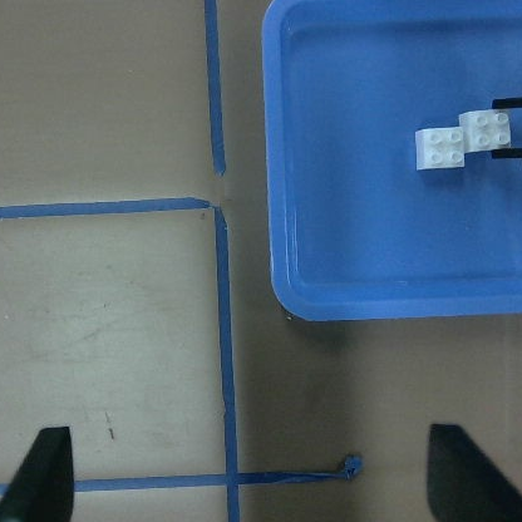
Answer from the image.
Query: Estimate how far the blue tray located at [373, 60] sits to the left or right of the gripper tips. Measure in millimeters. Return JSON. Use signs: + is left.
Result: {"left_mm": -125}
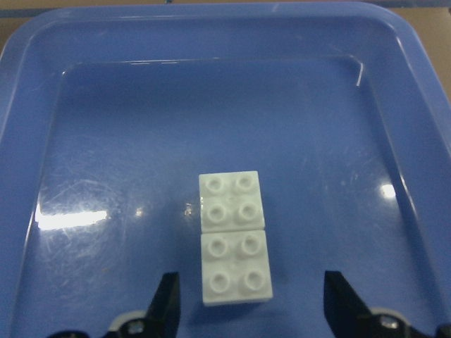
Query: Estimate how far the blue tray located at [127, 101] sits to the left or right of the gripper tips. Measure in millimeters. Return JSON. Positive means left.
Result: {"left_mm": 79}
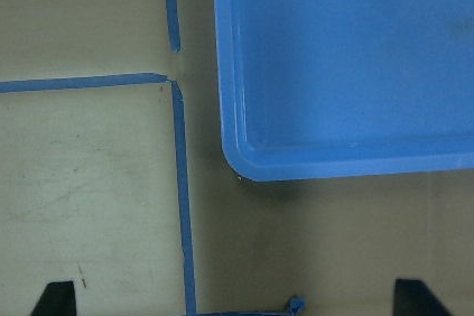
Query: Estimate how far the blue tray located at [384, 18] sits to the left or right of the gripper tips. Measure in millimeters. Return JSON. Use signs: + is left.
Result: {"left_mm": -164}
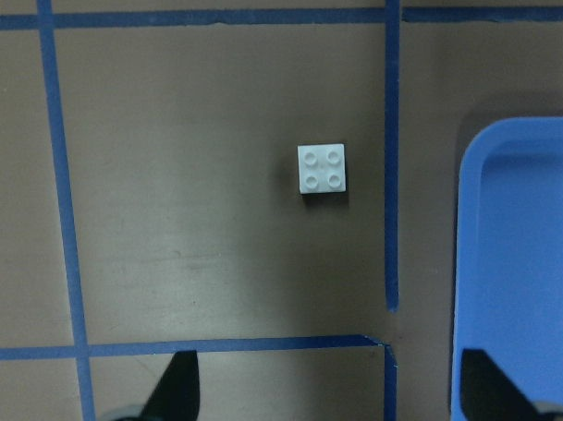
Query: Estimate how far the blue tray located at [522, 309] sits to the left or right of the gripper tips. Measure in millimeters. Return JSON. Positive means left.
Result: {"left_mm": -153}
